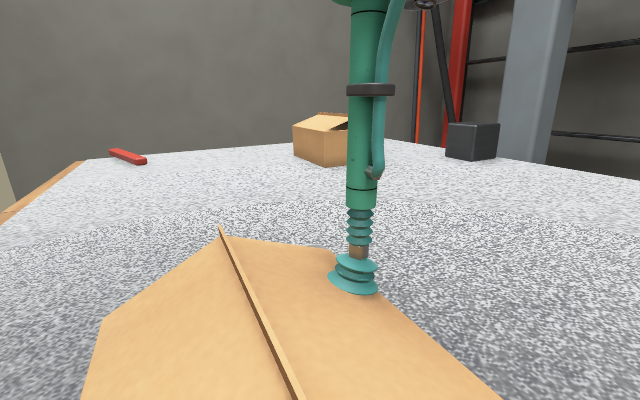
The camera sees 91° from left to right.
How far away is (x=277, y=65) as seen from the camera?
2800 mm

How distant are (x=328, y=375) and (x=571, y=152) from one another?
10.625ft

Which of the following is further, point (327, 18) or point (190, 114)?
point (327, 18)

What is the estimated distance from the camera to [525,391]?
23.8cm

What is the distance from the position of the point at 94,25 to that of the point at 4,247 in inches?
94.08

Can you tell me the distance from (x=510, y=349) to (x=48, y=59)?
294.9 cm

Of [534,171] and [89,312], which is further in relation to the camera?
[534,171]

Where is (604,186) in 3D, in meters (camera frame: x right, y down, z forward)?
(0.667, -0.032, 0.744)

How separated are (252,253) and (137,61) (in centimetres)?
274.7

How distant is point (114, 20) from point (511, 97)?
2835 mm

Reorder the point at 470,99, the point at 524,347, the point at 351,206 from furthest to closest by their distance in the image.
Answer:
1. the point at 470,99
2. the point at 524,347
3. the point at 351,206

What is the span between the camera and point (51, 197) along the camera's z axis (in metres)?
0.759

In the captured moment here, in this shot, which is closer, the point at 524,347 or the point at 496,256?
the point at 524,347

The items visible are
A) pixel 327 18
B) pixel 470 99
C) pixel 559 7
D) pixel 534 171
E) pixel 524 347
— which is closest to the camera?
pixel 524 347

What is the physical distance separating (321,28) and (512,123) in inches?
70.89

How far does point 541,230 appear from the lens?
0.515m

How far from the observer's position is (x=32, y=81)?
2.146 m

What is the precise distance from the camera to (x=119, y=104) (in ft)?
7.831

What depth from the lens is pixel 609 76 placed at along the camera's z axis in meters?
2.293

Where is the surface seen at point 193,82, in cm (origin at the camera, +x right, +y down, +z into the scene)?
(-101.8, -94.6, 255.7)

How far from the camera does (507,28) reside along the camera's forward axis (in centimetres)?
289.8

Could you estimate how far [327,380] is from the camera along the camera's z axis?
0.106m

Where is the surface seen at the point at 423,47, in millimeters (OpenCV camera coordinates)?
(1038, -1529, 3186)
